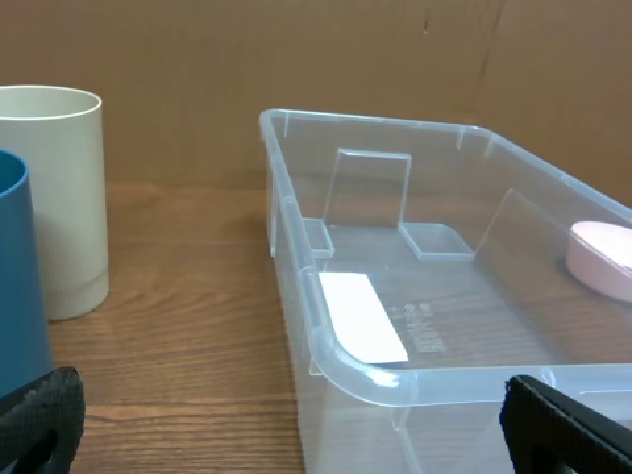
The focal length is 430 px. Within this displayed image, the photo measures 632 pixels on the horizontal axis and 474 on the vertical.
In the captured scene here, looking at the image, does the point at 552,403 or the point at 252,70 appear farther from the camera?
the point at 252,70

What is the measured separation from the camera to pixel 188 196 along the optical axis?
1.851ft

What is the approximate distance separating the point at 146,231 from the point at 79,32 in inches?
9.67

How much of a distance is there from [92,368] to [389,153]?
0.371m

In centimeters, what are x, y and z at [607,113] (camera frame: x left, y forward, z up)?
(-44.6, 67.1, 18.9)

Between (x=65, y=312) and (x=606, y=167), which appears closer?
(x=65, y=312)

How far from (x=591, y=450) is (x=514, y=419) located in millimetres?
24

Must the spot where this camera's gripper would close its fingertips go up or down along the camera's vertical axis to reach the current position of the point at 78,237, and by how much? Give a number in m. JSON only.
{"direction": "up", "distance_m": 0.034}

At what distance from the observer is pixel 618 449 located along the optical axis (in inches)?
2.57

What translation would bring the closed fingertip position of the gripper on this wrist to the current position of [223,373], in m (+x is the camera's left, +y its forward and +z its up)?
(0.064, 0.218, -0.067)

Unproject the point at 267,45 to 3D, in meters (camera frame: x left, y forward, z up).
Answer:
(0.060, 0.529, 0.238)

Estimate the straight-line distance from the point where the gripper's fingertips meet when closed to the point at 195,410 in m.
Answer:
0.219

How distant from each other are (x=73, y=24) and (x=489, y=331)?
0.551 meters

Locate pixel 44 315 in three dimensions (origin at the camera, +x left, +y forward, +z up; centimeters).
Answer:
(15.4, 23.3, -4.4)

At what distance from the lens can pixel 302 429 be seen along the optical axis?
263mm

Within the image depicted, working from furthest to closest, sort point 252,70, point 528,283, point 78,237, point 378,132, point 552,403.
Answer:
point 252,70 > point 378,132 > point 528,283 > point 78,237 > point 552,403

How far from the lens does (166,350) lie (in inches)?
12.78

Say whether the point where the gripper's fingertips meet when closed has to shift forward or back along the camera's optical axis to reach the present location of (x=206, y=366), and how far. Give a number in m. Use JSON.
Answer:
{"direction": "forward", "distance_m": 0.221}

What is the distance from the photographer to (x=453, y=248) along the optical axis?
0.509m

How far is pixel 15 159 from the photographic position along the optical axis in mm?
215

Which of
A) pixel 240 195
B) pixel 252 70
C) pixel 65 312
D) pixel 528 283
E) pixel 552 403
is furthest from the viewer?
pixel 240 195

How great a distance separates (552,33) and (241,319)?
565 millimetres

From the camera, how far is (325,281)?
1.388 ft

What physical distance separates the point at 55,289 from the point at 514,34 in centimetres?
61.9

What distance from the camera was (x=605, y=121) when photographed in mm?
677

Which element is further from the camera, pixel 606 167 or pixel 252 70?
pixel 606 167

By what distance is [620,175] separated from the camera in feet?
2.417
